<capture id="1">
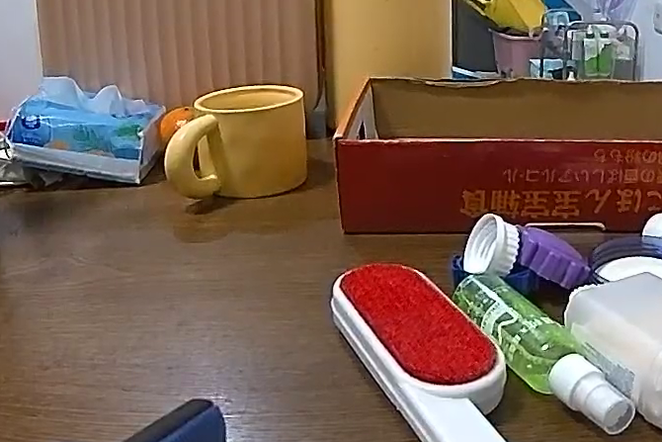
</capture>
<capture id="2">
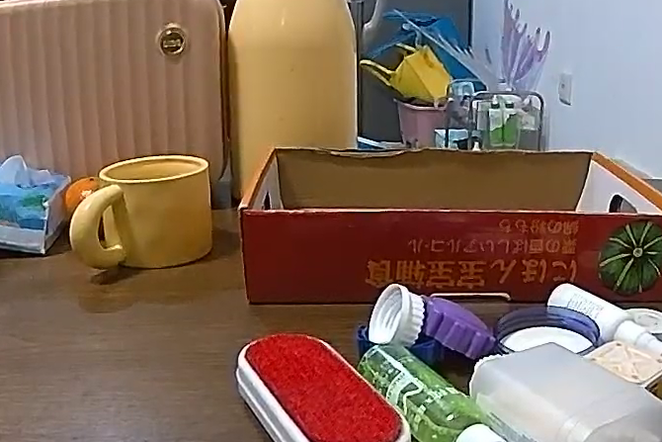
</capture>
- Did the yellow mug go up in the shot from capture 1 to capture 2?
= no
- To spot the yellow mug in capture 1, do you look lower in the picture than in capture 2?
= no
